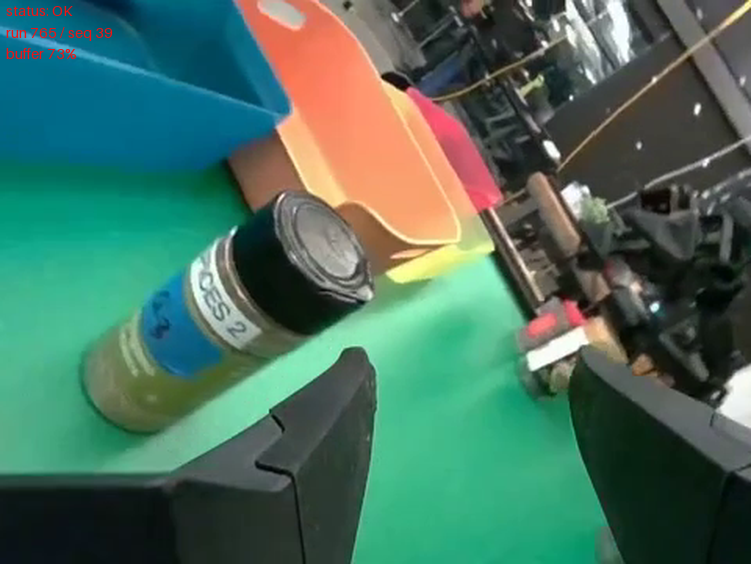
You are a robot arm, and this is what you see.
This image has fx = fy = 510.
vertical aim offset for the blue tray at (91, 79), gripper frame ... Up: 6.4 cm.
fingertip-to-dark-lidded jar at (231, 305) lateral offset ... Left: 7.1 cm.
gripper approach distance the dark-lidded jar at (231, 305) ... 5.1 cm.
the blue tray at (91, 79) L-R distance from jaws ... Left: 13.8 cm.
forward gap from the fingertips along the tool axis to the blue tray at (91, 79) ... 11.0 cm.
